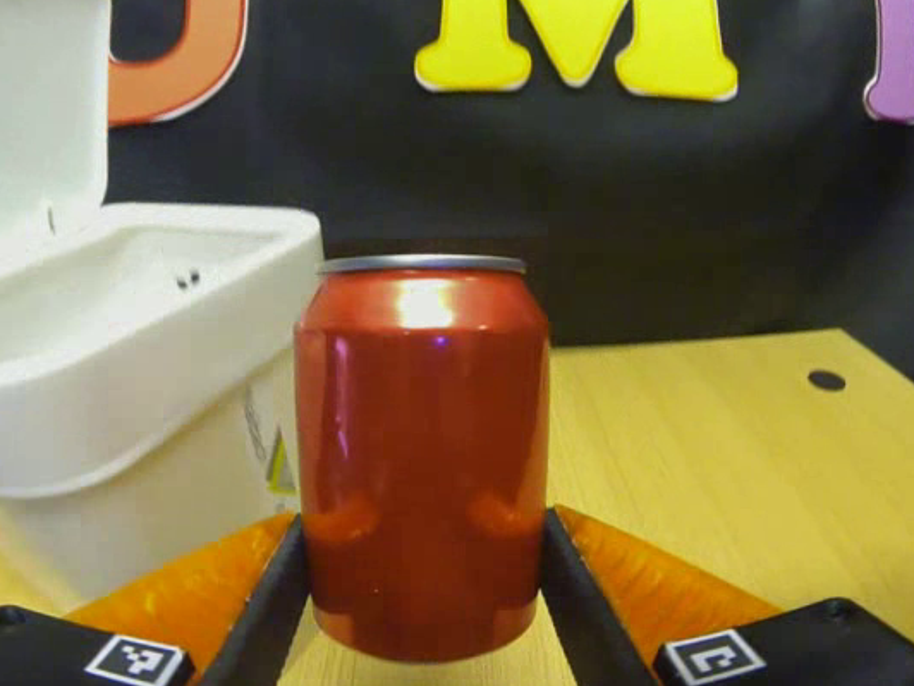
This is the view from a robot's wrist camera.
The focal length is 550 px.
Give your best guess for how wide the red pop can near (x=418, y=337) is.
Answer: Just about 5 centimetres.
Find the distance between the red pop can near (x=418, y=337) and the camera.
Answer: Its depth is about 10 centimetres.
